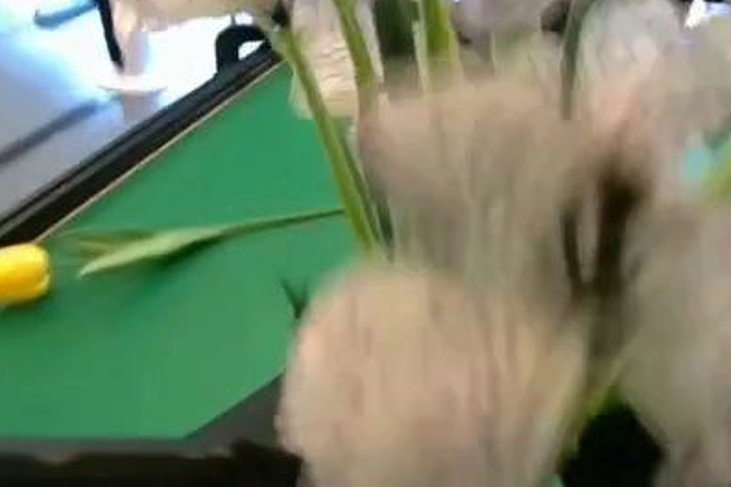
* **L/R of the yellow tulip at (x=4, y=277) w.r.t. gripper:** Left.
* **claw tip to the small leaf at (x=172, y=242) distance:** 36.4 centimetres.
* **gripper advance to level with the yellow tulip at (x=4, y=277):** 22.6 centimetres.
